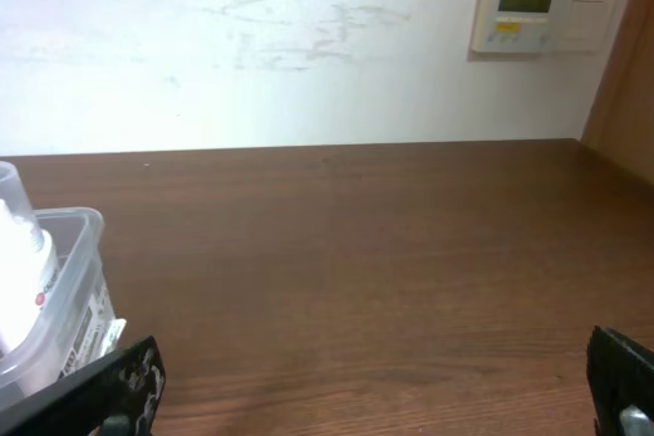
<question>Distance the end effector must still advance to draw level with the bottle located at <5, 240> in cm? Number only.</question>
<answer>10.3</answer>
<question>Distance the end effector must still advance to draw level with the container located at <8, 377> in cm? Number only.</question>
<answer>4.8</answer>
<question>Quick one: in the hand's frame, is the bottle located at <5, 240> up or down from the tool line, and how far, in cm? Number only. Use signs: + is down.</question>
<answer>2.7</answer>
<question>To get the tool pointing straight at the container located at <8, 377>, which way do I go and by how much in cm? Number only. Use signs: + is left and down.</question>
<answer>[14.2, 5.9]</answer>
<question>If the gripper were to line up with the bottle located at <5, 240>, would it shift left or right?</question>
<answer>left</answer>
